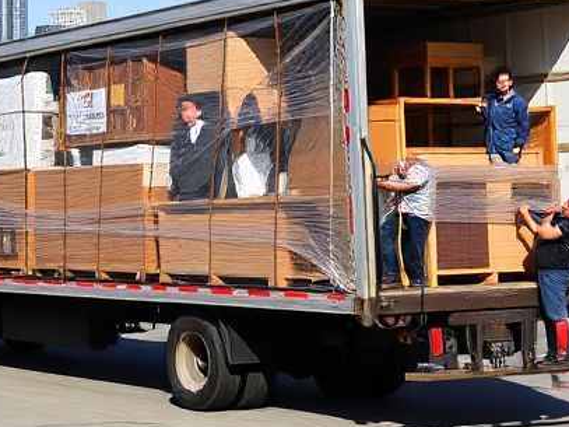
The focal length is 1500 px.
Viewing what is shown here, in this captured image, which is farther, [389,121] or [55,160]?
[55,160]

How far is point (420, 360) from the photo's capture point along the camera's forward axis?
13.5 meters

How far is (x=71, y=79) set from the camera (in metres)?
15.1

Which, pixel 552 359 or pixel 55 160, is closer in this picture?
pixel 552 359

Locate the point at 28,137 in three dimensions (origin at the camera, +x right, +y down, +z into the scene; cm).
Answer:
(-269, -79, 1567)

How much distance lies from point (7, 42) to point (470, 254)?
622cm

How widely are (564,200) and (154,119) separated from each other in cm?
380

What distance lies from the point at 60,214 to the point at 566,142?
5.12m

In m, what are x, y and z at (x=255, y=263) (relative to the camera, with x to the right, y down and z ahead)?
(-0.25, 0.43, 12.70)

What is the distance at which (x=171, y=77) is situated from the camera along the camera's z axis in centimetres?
1370

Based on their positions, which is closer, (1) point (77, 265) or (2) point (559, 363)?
(2) point (559, 363)

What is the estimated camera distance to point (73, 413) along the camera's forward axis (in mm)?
13559

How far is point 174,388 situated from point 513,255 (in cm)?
338

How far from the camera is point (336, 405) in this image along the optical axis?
14372 mm

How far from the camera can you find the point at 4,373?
682 inches

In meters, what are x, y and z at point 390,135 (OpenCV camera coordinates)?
(0.87, -0.64, 12.38)

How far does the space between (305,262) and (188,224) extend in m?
1.60

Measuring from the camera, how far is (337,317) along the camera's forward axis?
489 inches

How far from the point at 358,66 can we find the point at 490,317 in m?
2.41

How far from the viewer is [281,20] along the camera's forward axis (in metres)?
12.4

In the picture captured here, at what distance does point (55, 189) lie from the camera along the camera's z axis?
50.1 ft
